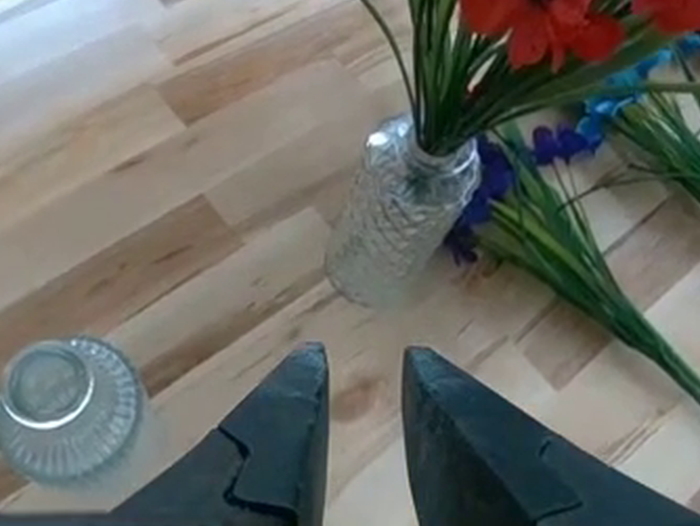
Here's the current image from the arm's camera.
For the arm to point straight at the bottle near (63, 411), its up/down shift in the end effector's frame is 8.1 cm down.
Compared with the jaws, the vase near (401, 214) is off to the right.
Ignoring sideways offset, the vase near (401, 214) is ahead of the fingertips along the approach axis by 18.6 cm.
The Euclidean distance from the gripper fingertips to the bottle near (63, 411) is 17.5 cm.
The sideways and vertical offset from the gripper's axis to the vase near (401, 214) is 2.8 cm right and 2.5 cm down.
